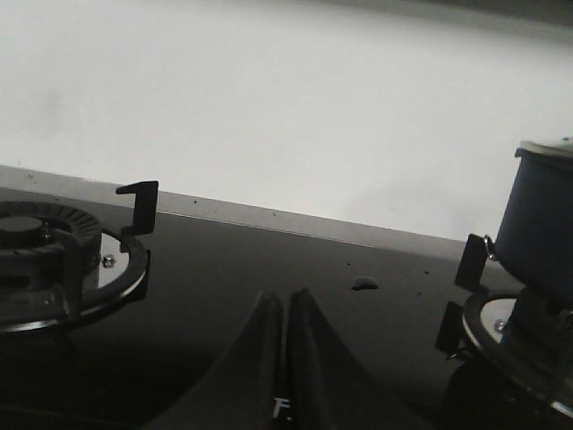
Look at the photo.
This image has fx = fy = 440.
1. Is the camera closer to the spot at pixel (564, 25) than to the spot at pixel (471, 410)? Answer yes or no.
No.
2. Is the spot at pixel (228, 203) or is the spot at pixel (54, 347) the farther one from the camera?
The spot at pixel (228, 203) is the farther one.
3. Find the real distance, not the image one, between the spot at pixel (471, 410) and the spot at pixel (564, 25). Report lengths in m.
Just about 0.475 m.
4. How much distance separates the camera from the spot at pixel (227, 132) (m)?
I'd say 0.558 m.
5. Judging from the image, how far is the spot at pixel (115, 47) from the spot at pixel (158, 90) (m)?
Looks like 0.067 m.
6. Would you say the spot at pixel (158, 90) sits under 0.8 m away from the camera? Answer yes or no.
Yes.
